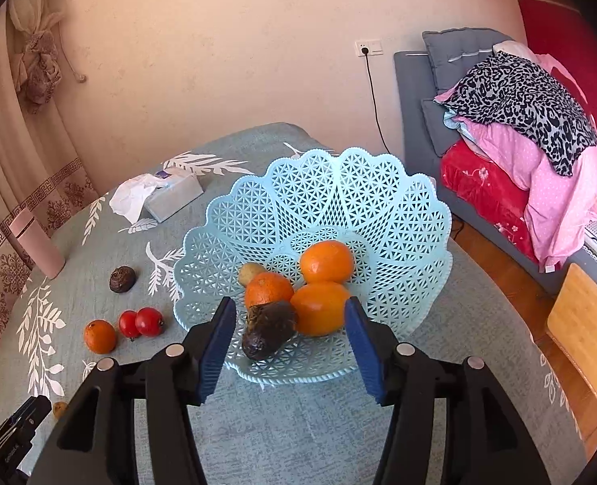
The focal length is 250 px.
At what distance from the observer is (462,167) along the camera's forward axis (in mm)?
1019

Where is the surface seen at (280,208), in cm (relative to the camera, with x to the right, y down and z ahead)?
(-1.9, -3.6, 25.9)

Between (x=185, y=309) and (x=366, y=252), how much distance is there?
154 millimetres

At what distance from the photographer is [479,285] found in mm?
156

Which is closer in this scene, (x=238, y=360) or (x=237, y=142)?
(x=238, y=360)

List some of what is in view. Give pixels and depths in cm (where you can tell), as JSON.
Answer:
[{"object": "light blue lattice basket", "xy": [371, 202], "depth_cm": 22.3}, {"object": "small yellow-brown fruit", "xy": [250, 273]}, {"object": "dark wrinkled fruit", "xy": [269, 329], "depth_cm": 13.3}]

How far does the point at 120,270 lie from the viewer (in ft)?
0.838

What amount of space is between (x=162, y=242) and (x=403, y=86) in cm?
143.6

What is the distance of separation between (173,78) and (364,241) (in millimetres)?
1083

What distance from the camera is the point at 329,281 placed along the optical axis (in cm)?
16.8

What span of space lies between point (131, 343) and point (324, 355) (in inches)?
7.78

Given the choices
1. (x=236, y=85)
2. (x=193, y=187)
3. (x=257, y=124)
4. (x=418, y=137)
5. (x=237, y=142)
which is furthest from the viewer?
(x=418, y=137)

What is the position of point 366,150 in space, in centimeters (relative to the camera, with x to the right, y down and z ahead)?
(40.1, -53.3, 133.3)

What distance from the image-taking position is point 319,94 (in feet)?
3.496

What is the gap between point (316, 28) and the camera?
2.804 ft

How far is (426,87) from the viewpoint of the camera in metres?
1.066

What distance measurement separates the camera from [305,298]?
6.25 inches

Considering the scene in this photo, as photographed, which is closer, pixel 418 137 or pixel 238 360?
pixel 238 360
